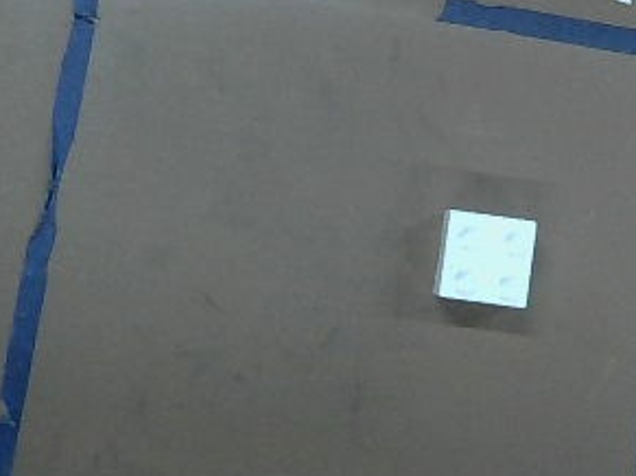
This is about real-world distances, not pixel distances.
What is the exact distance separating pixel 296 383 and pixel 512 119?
12.9 cm

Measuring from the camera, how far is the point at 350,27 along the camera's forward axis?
0.384 m

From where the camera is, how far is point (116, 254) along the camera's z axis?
1.261 ft

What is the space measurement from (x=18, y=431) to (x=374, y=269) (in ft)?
0.478

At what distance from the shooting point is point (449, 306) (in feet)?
1.260

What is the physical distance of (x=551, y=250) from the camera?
38.4cm

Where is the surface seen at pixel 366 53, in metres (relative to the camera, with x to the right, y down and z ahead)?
(0.018, -0.070, 0.384)

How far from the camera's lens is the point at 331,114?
1.261ft

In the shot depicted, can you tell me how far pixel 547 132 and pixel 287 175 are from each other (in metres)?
0.100

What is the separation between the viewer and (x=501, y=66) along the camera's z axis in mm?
384

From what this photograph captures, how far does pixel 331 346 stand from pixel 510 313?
69 mm

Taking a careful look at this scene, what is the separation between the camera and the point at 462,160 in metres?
0.384

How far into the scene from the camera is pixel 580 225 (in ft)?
1.260

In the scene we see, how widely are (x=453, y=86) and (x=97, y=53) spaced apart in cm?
13.6

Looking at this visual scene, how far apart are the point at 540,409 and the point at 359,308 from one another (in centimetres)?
7.8

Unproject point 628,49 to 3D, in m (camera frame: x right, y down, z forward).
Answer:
(0.119, -0.072, 0.384)

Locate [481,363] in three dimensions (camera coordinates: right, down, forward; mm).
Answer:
(62, 47, 384)

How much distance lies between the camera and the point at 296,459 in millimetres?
384
